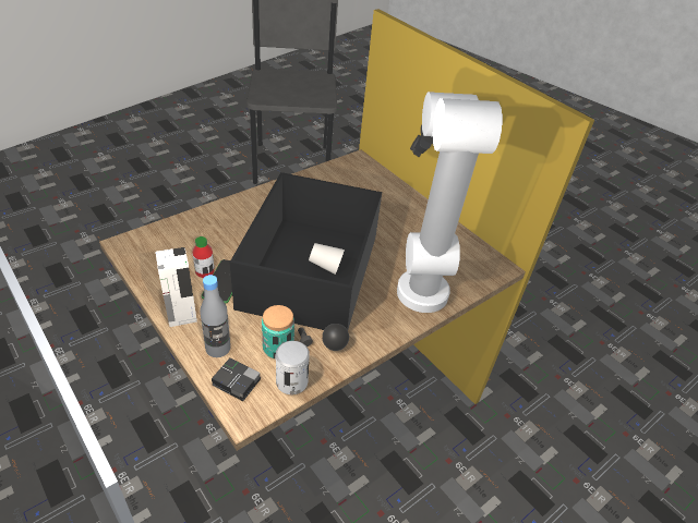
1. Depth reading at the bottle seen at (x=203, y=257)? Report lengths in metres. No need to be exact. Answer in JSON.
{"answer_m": 1.5}
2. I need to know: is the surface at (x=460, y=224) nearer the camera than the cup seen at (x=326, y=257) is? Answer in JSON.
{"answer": false}
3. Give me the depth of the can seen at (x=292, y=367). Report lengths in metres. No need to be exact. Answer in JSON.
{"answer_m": 1.2}
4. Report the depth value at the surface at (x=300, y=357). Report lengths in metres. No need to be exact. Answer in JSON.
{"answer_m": 1.2}
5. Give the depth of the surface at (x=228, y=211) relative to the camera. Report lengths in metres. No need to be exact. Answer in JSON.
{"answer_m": 1.8}
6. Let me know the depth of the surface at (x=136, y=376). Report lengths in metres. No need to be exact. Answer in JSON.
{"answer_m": 2.1}
